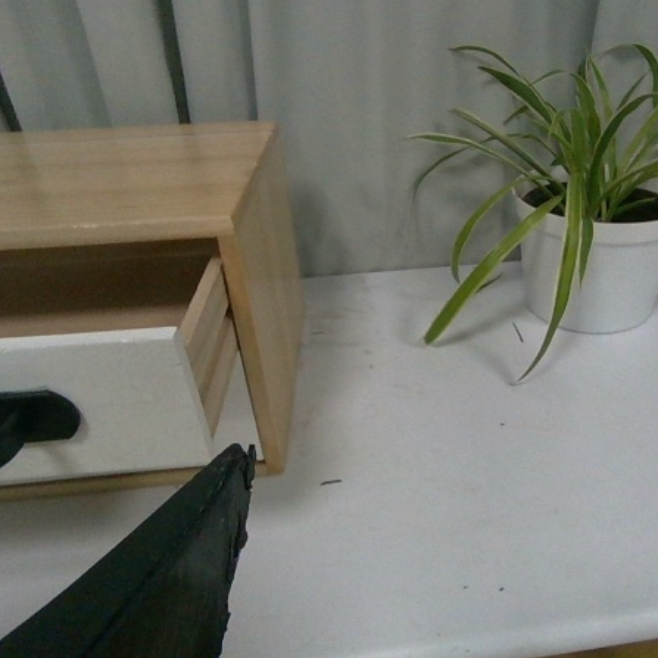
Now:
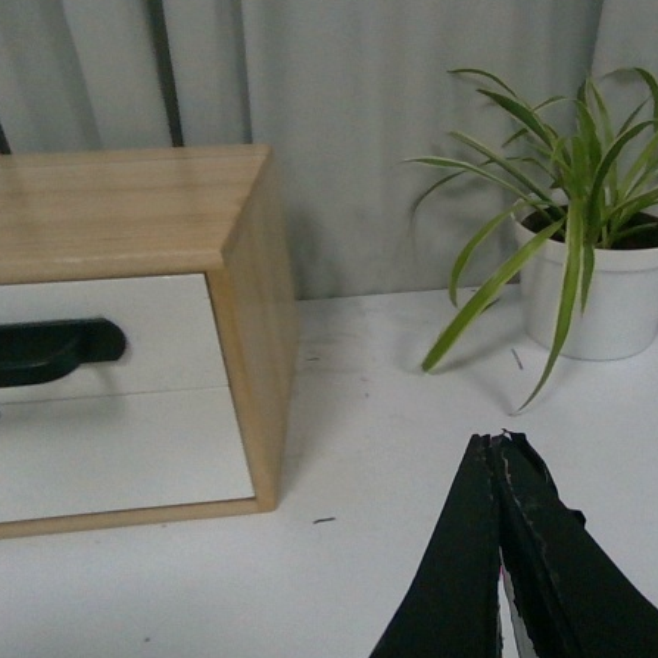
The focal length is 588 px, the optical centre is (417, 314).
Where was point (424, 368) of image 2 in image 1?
[427, 341]
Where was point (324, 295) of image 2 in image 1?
[329, 272]
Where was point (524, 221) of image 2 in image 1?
[525, 197]
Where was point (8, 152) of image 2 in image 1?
[18, 129]
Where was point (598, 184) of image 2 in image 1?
[597, 160]
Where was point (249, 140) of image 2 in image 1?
[255, 118]
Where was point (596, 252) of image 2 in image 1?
[595, 225]
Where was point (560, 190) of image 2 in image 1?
[560, 167]
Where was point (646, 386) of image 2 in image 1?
[644, 357]
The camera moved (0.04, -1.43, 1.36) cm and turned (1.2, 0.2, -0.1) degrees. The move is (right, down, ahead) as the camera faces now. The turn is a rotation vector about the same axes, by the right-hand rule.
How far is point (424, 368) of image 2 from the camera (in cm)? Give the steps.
In image 1: (427, 341)
Lens distortion: small
With the camera's turn undone = (427, 341) rotated by (-1.2, -0.2, 0.1) degrees = (425, 353)
Parallax in y = 353 − 368 = -15 px
Pixels from centre = 353 − 314 = 39 px
Depth = (focal length × move down − pixels from centre × move ahead) ÷ parallax = (588 × (-1.43) − 39 × 1.36) ÷ (-15) = (-840.84 − 53.04) ÷ (-15) = -893.88 ÷ (-15) = 59.6 cm
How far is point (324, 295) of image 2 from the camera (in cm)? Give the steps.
In image 1: (329, 272)
Lens distortion: small
With the camera's turn undone = (329, 272) rotated by (-1.2, -0.2, 0.1) degrees = (327, 284)
Parallax in y = 284 − 295 = -11 px
Pixels from centre = 284 − 314 = -30 px
Depth = (focal length × move down − pixels from centre × move ahead) ÷ parallax = (588 × (-1.43) − (-30) × 1.36) ÷ (-11) = (-840.84 − (-40.8)) ÷ (-11) = -800.04 ÷ (-11) = 72.7 cm
